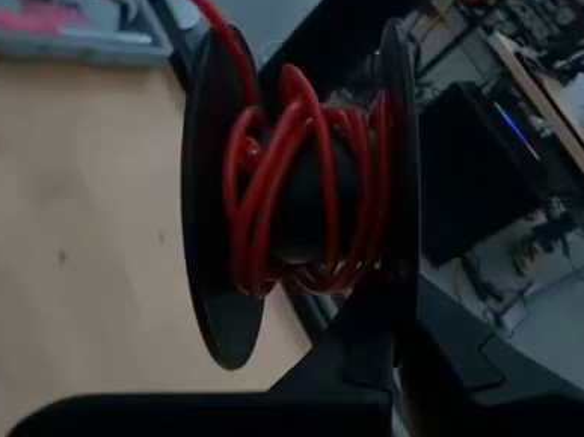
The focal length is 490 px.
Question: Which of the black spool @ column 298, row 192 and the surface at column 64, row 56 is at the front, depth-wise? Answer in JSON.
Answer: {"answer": "black spool @ column 298, row 192"}

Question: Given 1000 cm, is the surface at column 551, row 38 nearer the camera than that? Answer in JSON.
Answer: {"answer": true}

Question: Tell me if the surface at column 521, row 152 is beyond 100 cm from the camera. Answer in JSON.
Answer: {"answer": true}

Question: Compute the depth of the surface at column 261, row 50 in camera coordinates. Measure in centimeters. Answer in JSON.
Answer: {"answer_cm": 222.3}

